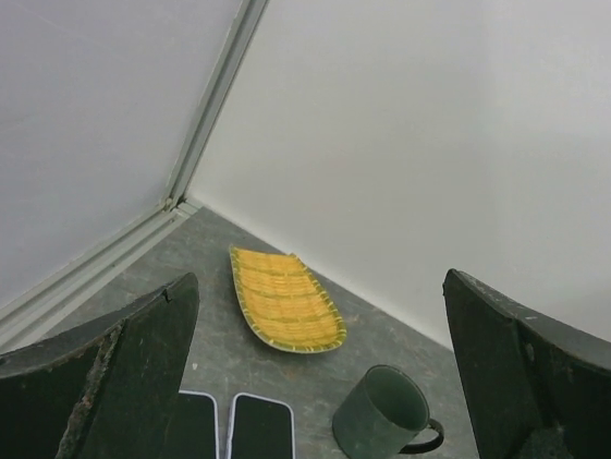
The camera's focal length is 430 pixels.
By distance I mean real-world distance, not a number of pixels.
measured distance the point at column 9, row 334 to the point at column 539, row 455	0.50 meters
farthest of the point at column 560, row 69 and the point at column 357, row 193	The point at column 357, row 193
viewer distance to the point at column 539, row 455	0.08 meters
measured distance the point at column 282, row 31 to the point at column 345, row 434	0.59 meters
